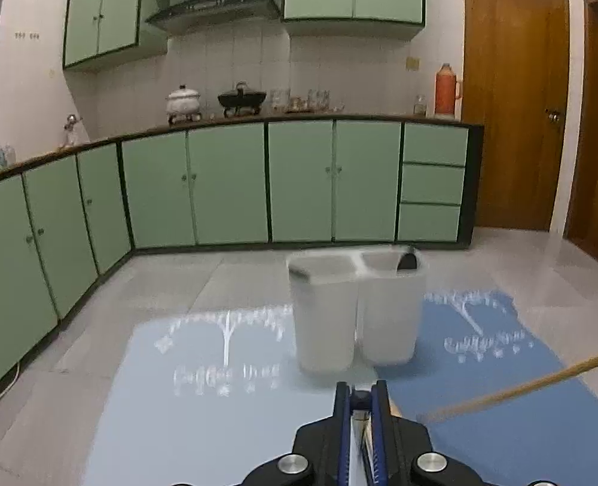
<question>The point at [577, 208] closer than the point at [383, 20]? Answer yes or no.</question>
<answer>No.</answer>
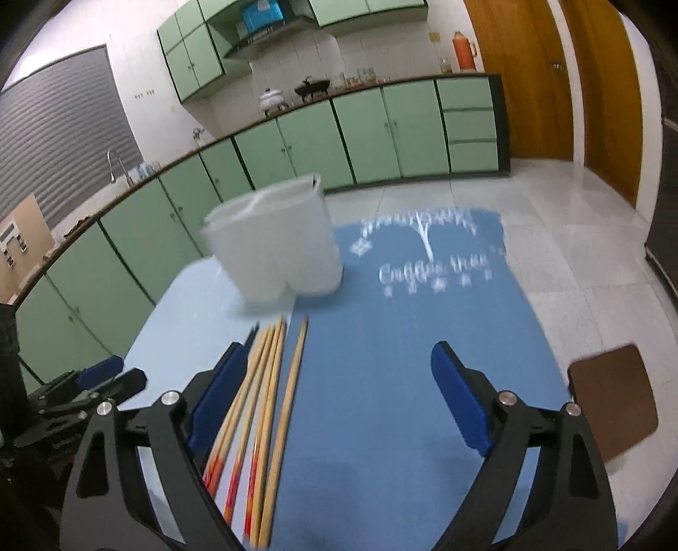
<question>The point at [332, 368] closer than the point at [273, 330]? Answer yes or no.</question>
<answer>Yes.</answer>
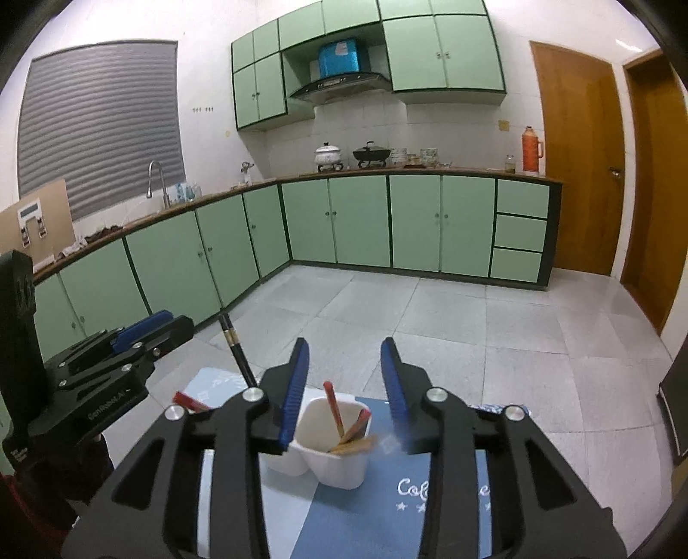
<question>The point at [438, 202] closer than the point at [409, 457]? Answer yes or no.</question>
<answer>No.</answer>
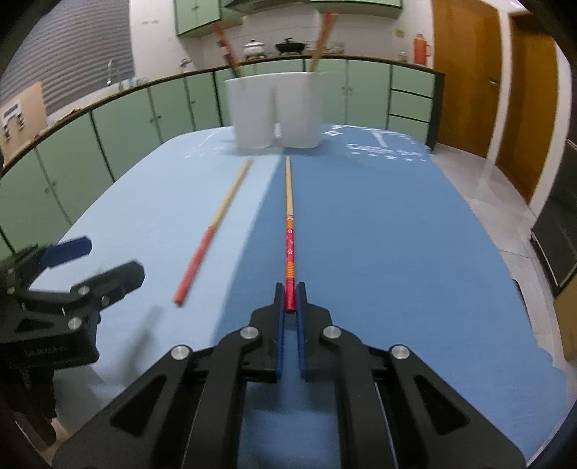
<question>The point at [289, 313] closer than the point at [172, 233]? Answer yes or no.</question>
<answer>Yes.</answer>
